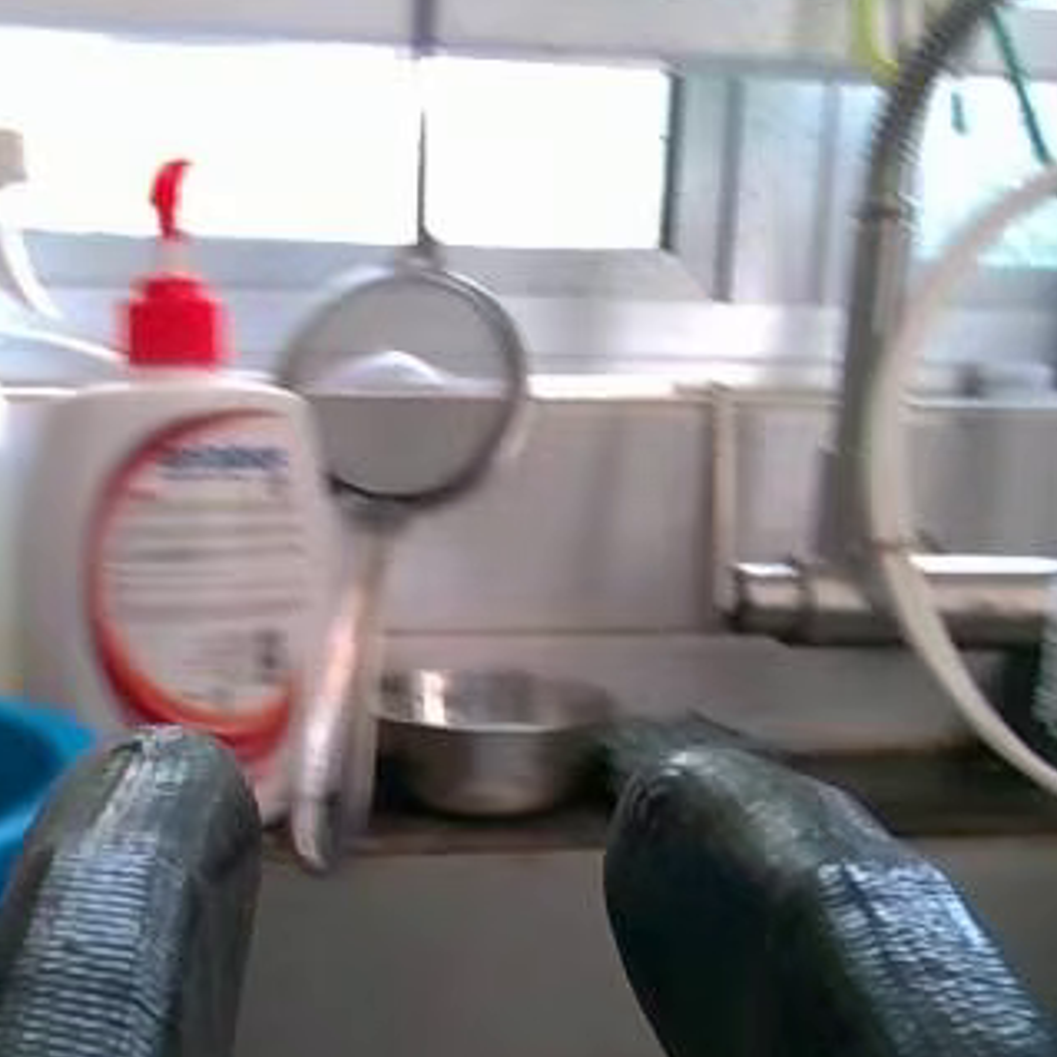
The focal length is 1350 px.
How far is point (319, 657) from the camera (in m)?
0.401
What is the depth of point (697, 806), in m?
0.088
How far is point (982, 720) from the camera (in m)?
0.403
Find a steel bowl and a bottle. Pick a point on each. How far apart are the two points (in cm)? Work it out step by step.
Steel bowl: pixel (492, 740), depth ≈ 40.5 cm
Bottle: pixel (177, 492), depth ≈ 37.4 cm
Offset across the image ≈ 11.4 cm
Depth offset = 40.5 - 37.4 = 3.1 cm
Total distance = √(offset across the image² + depth offset²) = √(11.4² + 3.1²) = 11.8 cm
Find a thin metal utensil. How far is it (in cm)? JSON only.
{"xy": [412, 432], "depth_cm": 42.0}
